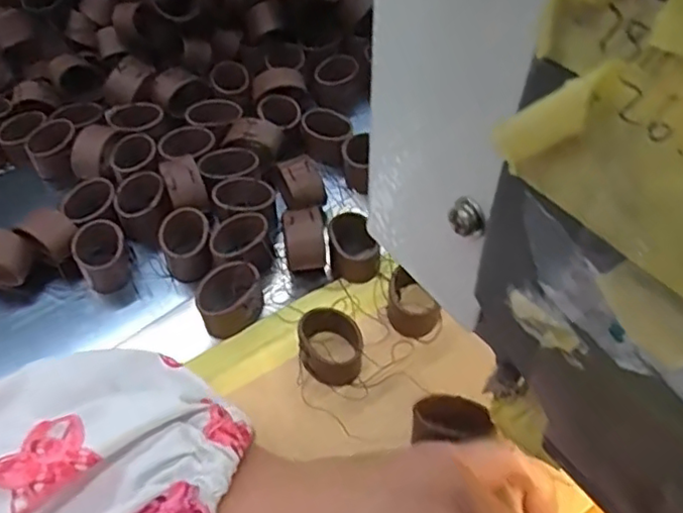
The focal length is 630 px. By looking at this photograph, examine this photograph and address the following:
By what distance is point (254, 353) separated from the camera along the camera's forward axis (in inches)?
11.23

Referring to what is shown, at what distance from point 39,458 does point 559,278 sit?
15.9cm

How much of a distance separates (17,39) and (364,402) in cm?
31.0

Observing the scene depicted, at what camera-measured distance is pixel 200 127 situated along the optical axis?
1.177ft

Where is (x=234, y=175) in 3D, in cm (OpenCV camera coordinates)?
(-5.6, -4.3, 33.4)

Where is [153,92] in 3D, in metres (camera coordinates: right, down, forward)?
(-0.110, -0.096, 0.372)

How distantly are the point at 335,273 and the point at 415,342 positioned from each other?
51 mm

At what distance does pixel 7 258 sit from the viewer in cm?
30.3

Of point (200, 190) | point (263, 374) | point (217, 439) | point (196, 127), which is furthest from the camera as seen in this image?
point (196, 127)

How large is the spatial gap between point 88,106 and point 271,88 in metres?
0.115

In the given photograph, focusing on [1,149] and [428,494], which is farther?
[1,149]

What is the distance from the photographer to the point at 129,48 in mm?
389

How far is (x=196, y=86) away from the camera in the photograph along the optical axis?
0.380m

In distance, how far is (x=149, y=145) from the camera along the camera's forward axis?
351 millimetres

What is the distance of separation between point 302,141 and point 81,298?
0.144 meters

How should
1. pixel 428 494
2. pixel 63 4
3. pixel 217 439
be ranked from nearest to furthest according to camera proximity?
pixel 428 494
pixel 217 439
pixel 63 4

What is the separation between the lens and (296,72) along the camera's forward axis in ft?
1.258

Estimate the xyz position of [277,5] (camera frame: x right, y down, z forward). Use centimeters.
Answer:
(-4.0, -15.6, 39.4)

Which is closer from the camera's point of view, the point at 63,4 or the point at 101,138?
the point at 101,138

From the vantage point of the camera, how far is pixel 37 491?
18.1 cm

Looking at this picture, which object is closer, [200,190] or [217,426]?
[217,426]

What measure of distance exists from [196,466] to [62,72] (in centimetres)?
28.8

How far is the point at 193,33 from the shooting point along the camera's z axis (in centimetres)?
39.1
